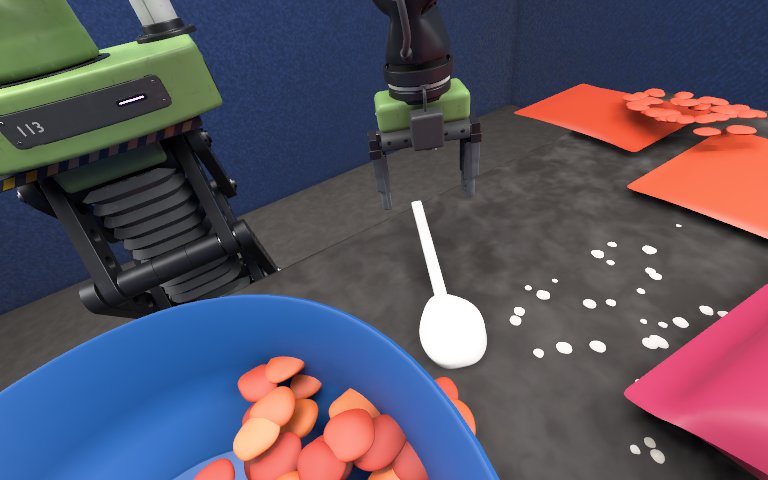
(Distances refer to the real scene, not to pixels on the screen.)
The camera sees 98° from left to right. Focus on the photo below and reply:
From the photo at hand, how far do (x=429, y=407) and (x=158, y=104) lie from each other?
1.508 ft

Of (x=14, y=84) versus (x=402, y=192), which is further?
(x=402, y=192)

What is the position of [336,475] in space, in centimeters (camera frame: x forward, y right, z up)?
(23.5, -3.4, -16.7)

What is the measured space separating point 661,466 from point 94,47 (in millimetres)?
761

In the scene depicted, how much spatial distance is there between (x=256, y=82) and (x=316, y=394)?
1774mm

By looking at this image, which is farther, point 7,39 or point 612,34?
point 612,34

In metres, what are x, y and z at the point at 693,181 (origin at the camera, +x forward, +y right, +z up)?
(0.483, 0.451, 0.085)

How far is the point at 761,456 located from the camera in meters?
0.210

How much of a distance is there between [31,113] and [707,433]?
0.681 metres

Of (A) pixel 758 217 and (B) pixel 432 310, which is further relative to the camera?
(A) pixel 758 217

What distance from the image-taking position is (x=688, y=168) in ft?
1.677

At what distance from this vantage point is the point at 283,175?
202.0 cm

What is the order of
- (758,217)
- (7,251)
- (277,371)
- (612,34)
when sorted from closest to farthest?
(277,371) < (758,217) < (7,251) < (612,34)

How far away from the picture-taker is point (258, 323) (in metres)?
0.310

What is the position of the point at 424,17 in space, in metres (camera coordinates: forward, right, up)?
(0.278, 0.034, 0.186)

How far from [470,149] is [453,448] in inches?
11.59

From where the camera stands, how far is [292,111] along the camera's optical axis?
1.852 m

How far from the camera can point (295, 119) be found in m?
1.882

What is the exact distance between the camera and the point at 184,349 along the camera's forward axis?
1.046 feet

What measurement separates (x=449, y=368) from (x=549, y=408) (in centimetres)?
9.8

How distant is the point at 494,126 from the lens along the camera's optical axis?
236.2 cm

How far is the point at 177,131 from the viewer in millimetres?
470

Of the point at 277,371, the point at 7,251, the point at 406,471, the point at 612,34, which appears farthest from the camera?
the point at 612,34
